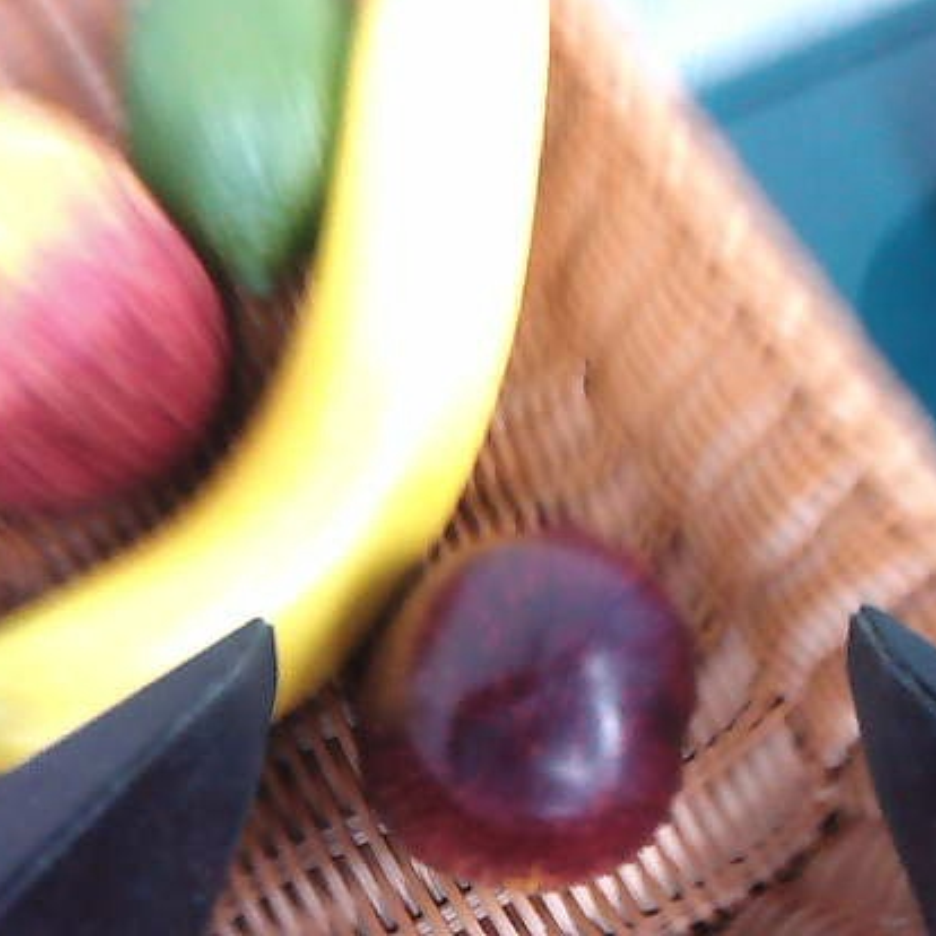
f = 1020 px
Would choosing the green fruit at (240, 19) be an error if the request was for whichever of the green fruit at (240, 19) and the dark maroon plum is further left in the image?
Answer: no
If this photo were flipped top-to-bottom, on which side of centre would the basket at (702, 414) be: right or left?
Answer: right
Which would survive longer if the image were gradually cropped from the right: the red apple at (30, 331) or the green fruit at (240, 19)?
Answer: the red apple
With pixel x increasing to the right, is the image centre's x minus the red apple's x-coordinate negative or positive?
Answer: positive
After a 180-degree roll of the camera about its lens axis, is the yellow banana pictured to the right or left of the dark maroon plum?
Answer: right
